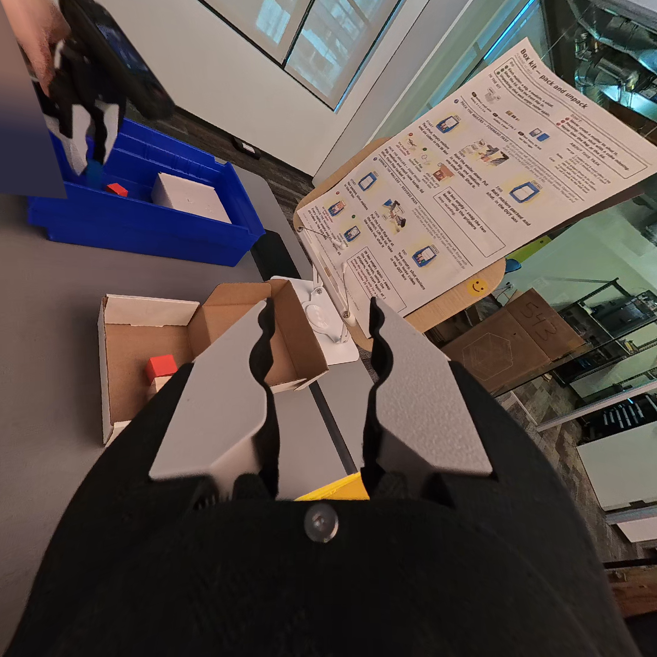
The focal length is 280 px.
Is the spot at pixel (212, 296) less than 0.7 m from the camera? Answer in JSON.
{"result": true}
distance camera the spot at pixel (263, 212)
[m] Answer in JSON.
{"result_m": 0.76}
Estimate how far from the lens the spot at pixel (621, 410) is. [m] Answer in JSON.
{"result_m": 3.94}
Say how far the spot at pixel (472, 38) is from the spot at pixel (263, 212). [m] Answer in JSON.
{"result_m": 3.43}
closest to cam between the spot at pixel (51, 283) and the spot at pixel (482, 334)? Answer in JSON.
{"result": "spot at pixel (51, 283)"}
